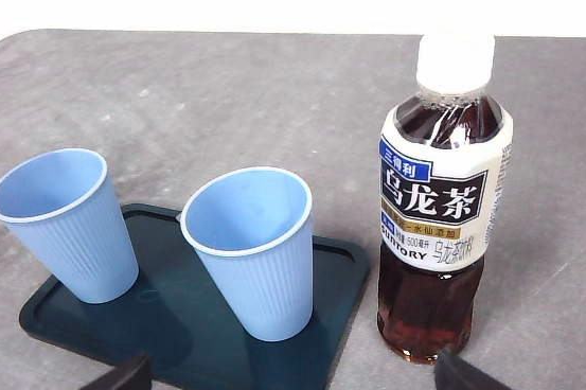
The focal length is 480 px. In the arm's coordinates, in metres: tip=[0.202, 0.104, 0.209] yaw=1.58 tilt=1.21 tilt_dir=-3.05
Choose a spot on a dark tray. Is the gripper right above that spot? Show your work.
Dark tray: pixel (174, 317)
Spot straight below the gripper: below the picture
Error right in the picture ≈ -0.126 m
Error up in the picture ≈ 0.171 m
Picture right, in the arm's axes = (cos(yaw), sin(yaw)) = (cos(1.58), sin(1.58)) = (-0.009, 1.000)
Picture up, in the arm's axes = (-sin(yaw), cos(yaw)) = (-1.000, -0.009)
Move = error right × picture right + error up × picture up = -0.126 × (-0.009, 1.000) + 0.171 × (-1.000, -0.009) = (-0.170, -0.128) m
Target = tip + move = (0.202, 0.104) + (-0.170, -0.128) = (0.032, -0.024) m
Distance to move = √((-0.170)² + (-0.128)²) = 0.213 m
Lined up (within 0.02 m)? 0.213 ≥ 0.02, so no
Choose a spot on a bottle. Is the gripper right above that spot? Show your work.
Bottle: pixel (445, 145)
Spot straight below the gripper: below the picture
Error right in the picture ≈ 0.063 m
Error up in the picture ≈ 0.112 m
Picture right, in the arm's axes = (cos(yaw), sin(yaw)) = (cos(1.58), sin(1.58)) = (-0.009, 1.000)
Picture up, in the arm's axes = (-sin(yaw), cos(yaw)) = (-1.000, -0.009)
Move = error right × picture right + error up × picture up = 0.063 × (-0.009, 1.000) + 0.112 × (-1.000, -0.009) = (-0.113, 0.062) m
Target = tip + move = (0.202, 0.104) + (-0.113, 0.062) = (0.089, 0.166) m
Distance to move = √((-0.113)² + 0.062²) = 0.129 m
Lined up (within 0.02 m)? 0.129 ≥ 0.02, so no
